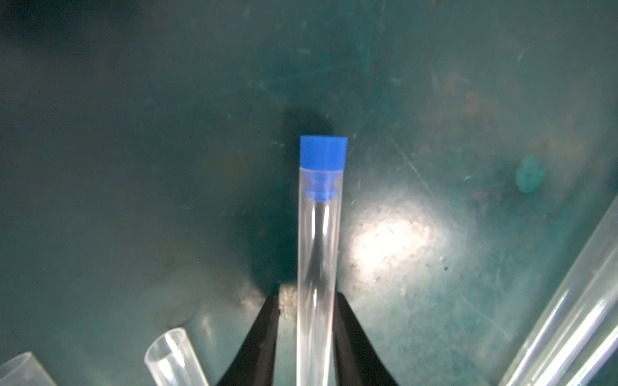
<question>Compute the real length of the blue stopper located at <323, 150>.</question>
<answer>It's about 1.5 cm long.</answer>
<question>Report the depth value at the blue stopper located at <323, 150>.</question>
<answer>Somewhere near 6.9 cm.</answer>
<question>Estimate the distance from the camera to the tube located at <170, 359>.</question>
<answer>About 9.4 cm.</answer>
